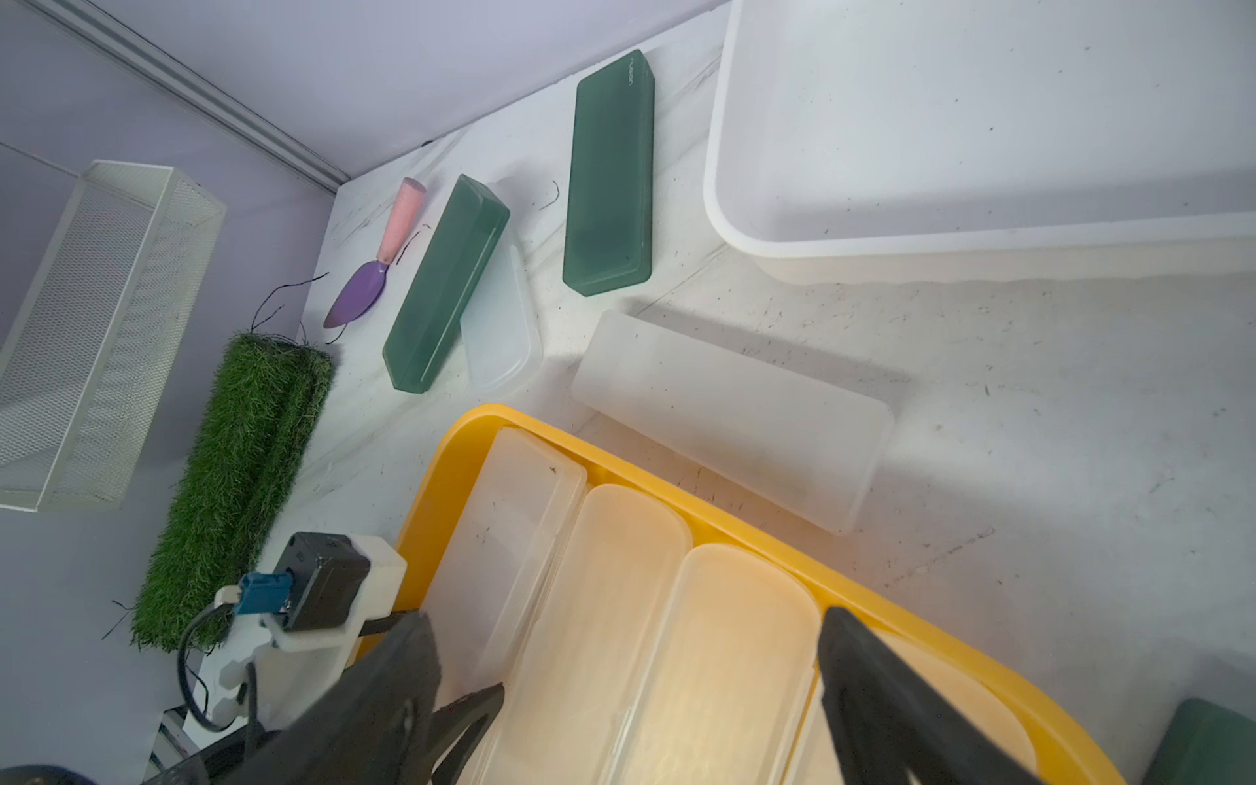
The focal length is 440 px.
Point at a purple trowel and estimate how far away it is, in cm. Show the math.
Pixel: (364, 287)
Opposite edges: (341, 324), (421, 184)
Size in pixels = sqrt((421 - 341)^2 + (324 - 184)^2) = 161 px
True size ≈ 19.5 cm
Distance from the camera = focal length * true size / size in pixels = 440 * 19.5 / 161 = 53.3 cm
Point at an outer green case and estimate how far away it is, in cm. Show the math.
Pixel: (612, 140)
Opposite edges: (606, 291), (617, 59)
Size in pixels = sqrt((617 - 606)^2 + (291 - 59)^2) = 232 px
True size ≈ 19.9 cm
Distance from the camera = focal length * true size / size in pixels = 440 * 19.9 / 232 = 37.7 cm
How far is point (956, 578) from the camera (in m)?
0.209
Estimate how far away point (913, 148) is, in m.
0.263
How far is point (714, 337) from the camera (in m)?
0.303
